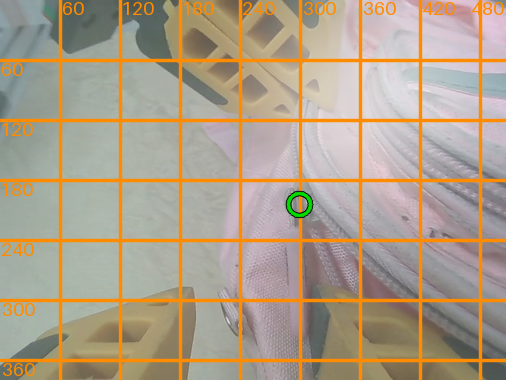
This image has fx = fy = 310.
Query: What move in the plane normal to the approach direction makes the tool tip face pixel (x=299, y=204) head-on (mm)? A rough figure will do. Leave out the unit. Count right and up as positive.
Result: (14, 25)
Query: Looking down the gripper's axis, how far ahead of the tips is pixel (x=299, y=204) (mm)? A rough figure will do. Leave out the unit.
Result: 14
